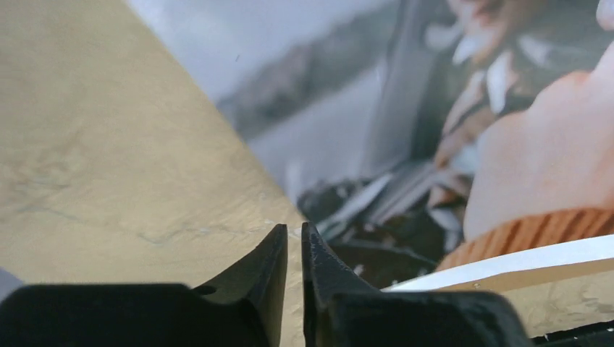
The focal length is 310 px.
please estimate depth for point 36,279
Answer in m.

0.208 metres.

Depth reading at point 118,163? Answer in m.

0.156 metres.

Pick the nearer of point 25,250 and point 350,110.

Point 350,110.

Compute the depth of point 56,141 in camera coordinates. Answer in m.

0.149 metres.

